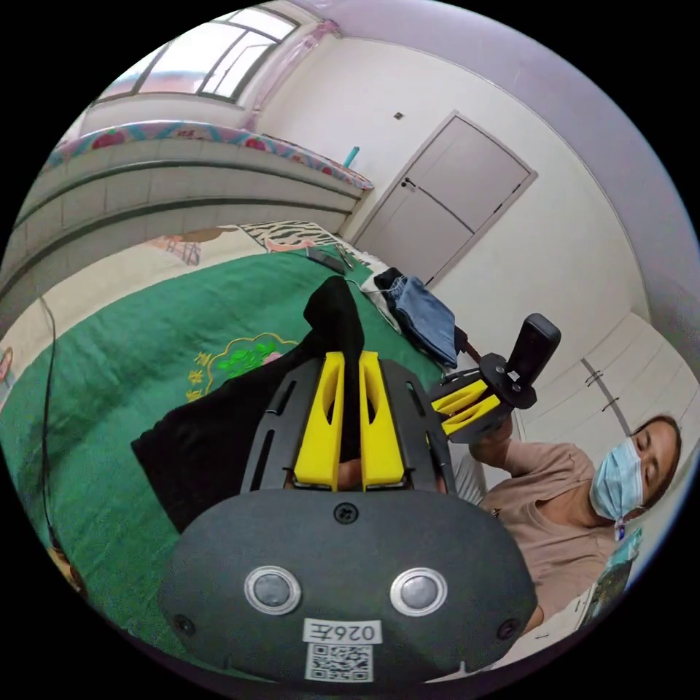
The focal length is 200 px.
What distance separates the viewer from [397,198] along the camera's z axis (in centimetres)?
212.3

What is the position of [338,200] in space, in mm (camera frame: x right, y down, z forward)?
(-167, -1826, 1982)

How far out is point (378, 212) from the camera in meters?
2.31

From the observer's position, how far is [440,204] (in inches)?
77.75

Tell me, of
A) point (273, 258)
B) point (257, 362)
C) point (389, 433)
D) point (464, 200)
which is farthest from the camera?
point (464, 200)

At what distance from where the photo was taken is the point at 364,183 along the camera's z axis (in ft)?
6.51

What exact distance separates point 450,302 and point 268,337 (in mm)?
2670

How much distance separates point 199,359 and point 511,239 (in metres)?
3.04

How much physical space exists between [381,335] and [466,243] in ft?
7.59

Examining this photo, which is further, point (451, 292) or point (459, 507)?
point (451, 292)

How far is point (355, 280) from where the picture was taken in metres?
0.89

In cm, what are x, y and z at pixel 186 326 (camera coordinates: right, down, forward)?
(-35.1, -6.6, 34.4)

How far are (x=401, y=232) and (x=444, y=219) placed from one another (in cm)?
58.5

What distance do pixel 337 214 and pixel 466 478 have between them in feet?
9.28

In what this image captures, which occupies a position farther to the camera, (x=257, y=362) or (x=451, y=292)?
(x=451, y=292)

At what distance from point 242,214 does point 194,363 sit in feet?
4.59

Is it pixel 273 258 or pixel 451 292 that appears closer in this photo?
pixel 273 258

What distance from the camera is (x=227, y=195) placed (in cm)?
89.6

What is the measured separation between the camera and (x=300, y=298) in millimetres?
608

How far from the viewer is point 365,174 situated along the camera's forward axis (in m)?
2.05

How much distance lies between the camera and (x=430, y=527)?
0.139 feet

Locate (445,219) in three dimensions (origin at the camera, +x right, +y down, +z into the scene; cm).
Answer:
(115.4, -170.9, 205.8)

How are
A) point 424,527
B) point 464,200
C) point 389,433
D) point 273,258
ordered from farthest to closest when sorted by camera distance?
point 464,200
point 273,258
point 389,433
point 424,527
